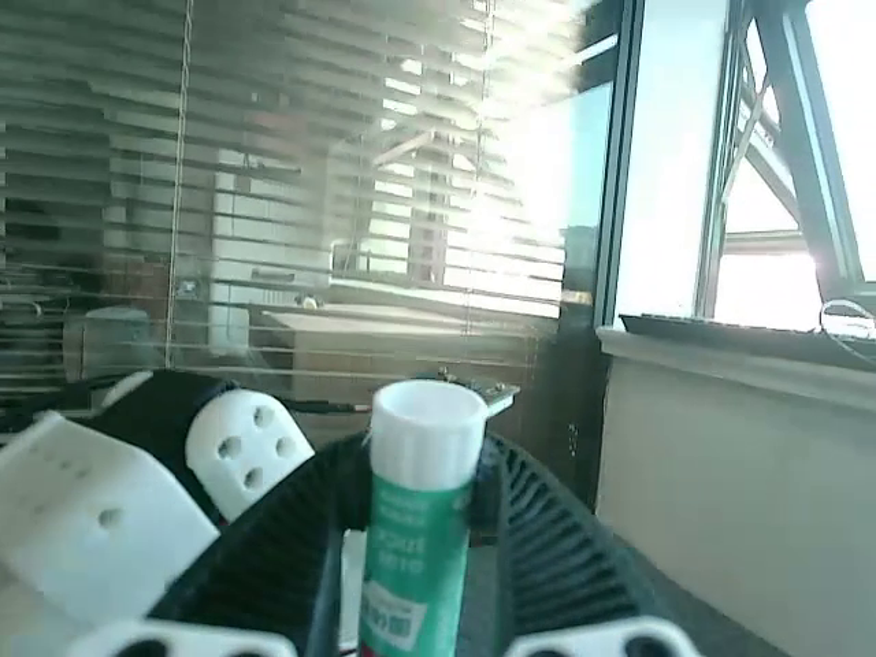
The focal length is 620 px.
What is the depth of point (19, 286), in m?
0.535
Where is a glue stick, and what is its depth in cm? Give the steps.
Position in the image: (427, 423)
Endpoints: (371, 517), (467, 522)
Span in pixels = √((467 − 371)² + (522 − 517)²) = 96 px
Real span ≈ 1.8 cm
Distance from the camera = focal length × real span ÷ span in pixels = 620 × 1.8 ÷ 96 = 11.6 cm
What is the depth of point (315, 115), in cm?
63.2
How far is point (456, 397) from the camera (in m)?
0.119
